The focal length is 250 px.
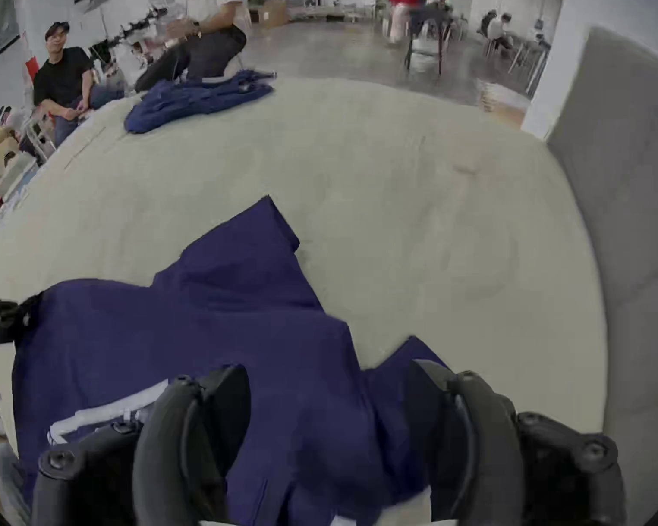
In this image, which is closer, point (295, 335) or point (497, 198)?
point (295, 335)

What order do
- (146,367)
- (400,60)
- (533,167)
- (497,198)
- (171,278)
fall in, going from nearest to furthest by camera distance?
1. (146,367)
2. (171,278)
3. (497,198)
4. (533,167)
5. (400,60)

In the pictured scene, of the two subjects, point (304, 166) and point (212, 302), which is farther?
point (304, 166)

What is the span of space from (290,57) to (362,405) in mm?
3473

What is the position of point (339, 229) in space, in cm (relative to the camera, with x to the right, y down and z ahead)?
(1.2, -4.0, 28.6)

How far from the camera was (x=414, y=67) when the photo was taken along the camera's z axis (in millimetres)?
1855

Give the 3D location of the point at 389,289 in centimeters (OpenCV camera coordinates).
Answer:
(6.3, 2.8, 24.7)

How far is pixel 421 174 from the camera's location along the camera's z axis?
33.7 cm

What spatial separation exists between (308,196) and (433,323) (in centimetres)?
21.5

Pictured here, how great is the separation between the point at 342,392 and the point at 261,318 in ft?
0.337

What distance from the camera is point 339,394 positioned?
0.194 m

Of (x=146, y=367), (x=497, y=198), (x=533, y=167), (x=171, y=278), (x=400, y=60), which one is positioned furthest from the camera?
(x=400, y=60)

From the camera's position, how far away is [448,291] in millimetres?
244

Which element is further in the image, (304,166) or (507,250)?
(304,166)

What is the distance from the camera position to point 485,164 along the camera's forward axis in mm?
359

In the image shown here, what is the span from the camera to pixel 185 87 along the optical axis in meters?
0.489

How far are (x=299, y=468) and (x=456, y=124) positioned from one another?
0.621 m

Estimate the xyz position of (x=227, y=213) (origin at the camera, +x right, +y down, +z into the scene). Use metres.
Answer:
(-0.134, -0.065, 0.302)

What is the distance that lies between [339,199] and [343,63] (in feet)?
9.077

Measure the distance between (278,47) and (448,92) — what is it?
2.715m

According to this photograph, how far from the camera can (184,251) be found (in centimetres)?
26.4

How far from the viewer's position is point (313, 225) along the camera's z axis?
28.9 centimetres

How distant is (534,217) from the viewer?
299 mm
